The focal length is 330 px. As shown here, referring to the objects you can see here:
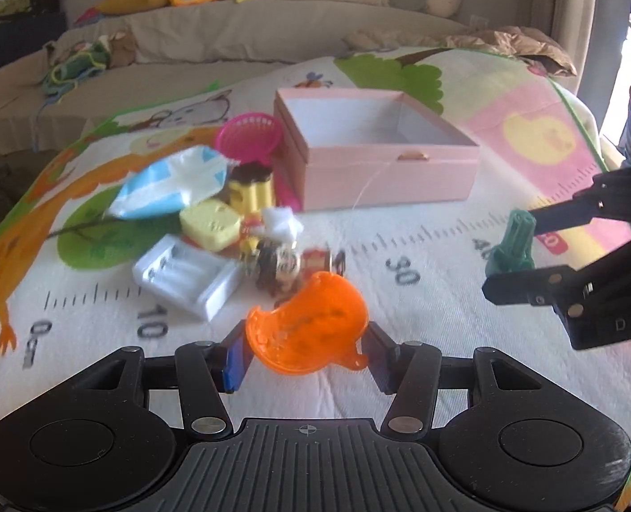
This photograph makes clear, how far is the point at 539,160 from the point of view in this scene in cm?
39.5

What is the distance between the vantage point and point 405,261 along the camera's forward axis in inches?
11.03

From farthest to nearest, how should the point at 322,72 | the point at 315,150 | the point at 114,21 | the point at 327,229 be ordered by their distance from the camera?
the point at 114,21, the point at 322,72, the point at 327,229, the point at 315,150

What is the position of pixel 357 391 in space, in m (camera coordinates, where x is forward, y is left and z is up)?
(0.193, -0.026, -0.083)

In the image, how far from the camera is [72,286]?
227mm

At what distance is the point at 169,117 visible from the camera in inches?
26.98

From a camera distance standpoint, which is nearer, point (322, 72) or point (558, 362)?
point (558, 362)

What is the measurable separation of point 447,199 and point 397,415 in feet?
1.080

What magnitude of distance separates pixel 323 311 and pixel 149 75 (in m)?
1.354

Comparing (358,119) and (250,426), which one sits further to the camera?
(358,119)

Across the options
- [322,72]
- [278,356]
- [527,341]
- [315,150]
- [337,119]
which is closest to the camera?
[278,356]

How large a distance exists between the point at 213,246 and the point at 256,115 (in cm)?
20.9

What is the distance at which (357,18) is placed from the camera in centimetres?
96.6

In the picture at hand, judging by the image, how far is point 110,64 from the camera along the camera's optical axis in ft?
3.799

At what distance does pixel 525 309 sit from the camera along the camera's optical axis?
245 millimetres

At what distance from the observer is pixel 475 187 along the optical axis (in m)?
0.381

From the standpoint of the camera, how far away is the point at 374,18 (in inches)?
37.57

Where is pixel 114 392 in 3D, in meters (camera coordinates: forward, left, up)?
(0.066, 0.049, -0.034)

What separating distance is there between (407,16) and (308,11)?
0.363 meters

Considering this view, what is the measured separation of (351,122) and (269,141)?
154 mm

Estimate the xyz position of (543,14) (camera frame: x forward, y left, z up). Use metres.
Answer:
(0.630, -0.708, 0.733)

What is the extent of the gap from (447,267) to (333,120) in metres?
0.284
